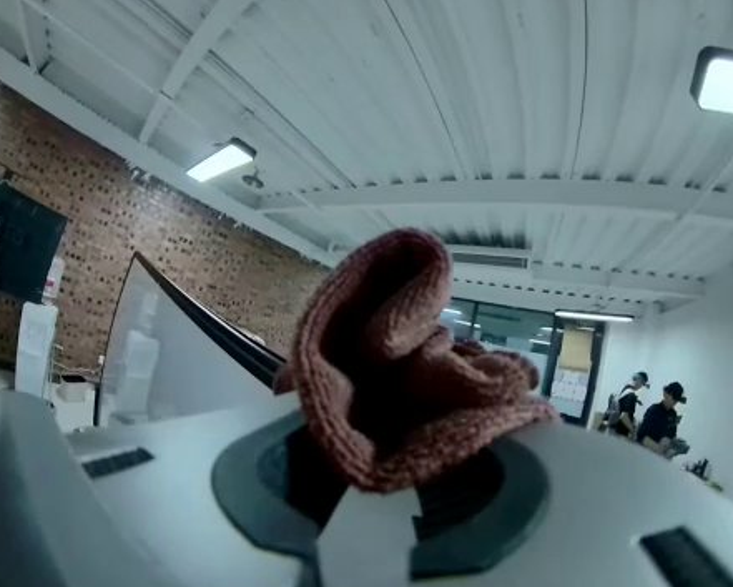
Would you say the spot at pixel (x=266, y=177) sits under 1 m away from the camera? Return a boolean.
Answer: False
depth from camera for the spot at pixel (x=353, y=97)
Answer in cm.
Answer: 114 cm.
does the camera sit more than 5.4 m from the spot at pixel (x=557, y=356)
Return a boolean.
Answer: False
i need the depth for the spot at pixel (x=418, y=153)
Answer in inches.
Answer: 59 in.
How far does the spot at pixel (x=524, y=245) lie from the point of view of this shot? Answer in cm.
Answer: 237 cm.
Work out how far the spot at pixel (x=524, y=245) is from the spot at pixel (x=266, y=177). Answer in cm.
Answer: 291 cm.
